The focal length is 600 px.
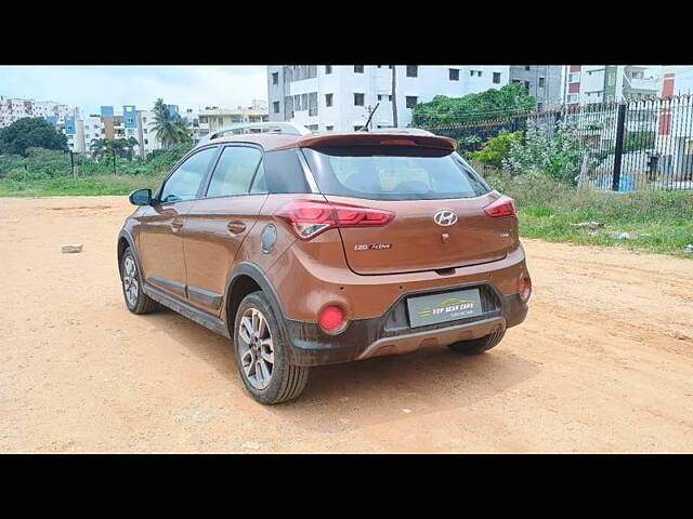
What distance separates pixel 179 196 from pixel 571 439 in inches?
142

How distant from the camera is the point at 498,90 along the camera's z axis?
4612 cm

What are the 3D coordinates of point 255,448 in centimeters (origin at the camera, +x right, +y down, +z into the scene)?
(-49, 100, 321)

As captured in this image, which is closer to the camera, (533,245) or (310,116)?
(533,245)

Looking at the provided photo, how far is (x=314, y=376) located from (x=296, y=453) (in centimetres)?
113

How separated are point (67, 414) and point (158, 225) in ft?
6.55

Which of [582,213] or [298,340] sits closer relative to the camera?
[298,340]

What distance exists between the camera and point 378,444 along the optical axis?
321 cm

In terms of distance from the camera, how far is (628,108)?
1461 cm

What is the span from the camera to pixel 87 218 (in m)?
16.0

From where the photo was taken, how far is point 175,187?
5.29 m

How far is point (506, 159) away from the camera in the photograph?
17.3 meters

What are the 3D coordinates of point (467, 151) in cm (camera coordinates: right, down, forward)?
(397, -355, 1989)

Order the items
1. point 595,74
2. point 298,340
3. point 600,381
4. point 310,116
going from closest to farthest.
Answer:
point 298,340 → point 600,381 → point 310,116 → point 595,74

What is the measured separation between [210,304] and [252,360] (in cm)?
70

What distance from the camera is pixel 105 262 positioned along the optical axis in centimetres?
922

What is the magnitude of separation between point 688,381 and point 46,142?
86.1 m

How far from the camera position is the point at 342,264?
338cm

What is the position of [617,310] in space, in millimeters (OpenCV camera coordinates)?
(2579, 489, 5746)

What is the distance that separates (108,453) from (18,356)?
2159 millimetres

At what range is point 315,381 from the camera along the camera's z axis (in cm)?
416

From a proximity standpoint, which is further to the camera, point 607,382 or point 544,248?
point 544,248

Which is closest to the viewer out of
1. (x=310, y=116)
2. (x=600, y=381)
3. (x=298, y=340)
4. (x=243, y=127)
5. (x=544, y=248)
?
(x=298, y=340)
